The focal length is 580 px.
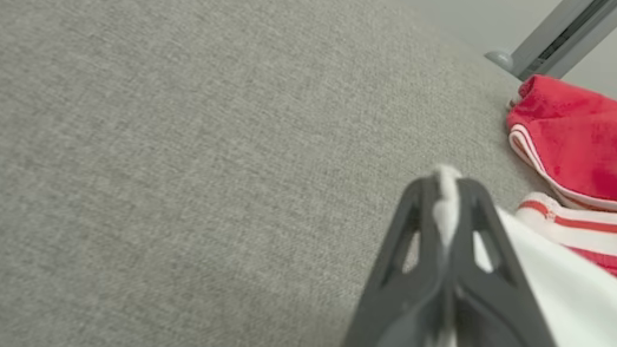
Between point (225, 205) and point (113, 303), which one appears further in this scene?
point (225, 205)

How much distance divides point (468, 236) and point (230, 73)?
0.452 ft

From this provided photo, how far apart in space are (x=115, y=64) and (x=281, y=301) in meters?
0.086

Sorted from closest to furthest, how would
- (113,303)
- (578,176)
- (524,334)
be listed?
1. (524,334)
2. (113,303)
3. (578,176)

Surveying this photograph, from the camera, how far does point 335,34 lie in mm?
262

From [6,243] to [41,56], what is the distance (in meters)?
0.059

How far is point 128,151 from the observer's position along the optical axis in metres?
0.169

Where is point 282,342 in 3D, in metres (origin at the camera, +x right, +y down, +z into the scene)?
(-0.006, 0.043, 0.153)

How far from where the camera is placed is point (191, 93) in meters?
0.193

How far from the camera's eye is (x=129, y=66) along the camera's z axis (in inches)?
7.39

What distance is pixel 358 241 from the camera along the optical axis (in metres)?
0.185

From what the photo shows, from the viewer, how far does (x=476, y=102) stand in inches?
11.35

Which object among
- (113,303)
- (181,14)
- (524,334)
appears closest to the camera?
(524,334)

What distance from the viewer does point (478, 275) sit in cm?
7.8

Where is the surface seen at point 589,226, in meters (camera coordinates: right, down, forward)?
(0.113, 0.022, 0.216)

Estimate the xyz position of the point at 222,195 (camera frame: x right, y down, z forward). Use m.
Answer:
(-0.023, 0.006, 0.173)

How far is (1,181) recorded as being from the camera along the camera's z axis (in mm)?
149

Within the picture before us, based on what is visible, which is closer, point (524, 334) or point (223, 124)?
point (524, 334)

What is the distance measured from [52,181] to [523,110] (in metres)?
0.219

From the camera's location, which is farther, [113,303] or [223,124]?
[223,124]

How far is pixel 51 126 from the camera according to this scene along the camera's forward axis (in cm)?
16.3

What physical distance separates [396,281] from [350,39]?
201mm
